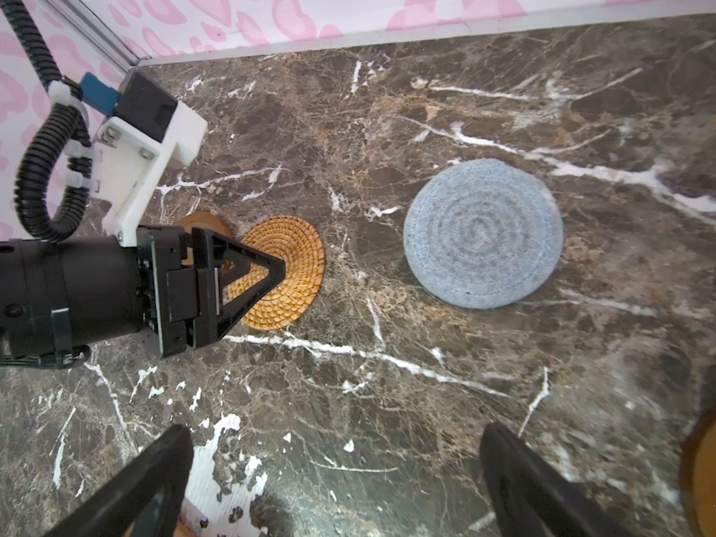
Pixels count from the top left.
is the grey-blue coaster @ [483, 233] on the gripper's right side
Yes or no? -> Yes
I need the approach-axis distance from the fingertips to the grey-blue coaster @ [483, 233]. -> In the gripper's forward direction, the gap from the tips to the grey-blue coaster @ [483, 233] measures 14.2 centimetres.
